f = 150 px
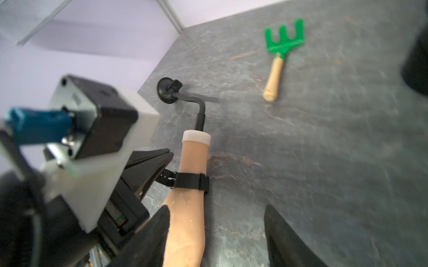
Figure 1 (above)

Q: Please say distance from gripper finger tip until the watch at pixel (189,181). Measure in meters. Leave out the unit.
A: 0.129
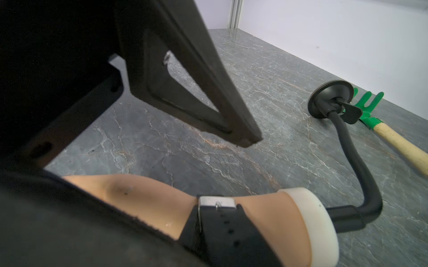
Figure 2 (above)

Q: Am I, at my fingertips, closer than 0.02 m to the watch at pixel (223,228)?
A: no
